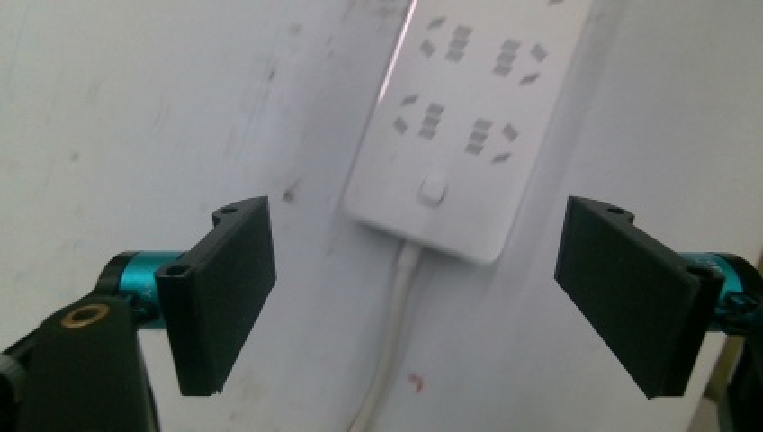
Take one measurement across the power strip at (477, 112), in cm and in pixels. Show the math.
Real size ≈ 8.5 cm
Edges: (386, 80), (542, 135)
Apparent size = √((542 - 386)² + (135 - 80)²) = 165 px
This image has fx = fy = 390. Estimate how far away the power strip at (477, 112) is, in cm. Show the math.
Depth = focal length × real size / apparent size = 390 × 8.5 / 165 = 20.1 cm
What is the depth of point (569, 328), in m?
0.218
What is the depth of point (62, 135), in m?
0.264
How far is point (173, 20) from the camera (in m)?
0.256
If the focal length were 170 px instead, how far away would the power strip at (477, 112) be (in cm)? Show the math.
Depth = focal length × real size / apparent size = 170 × 8.5 / 165 = 8.8 cm
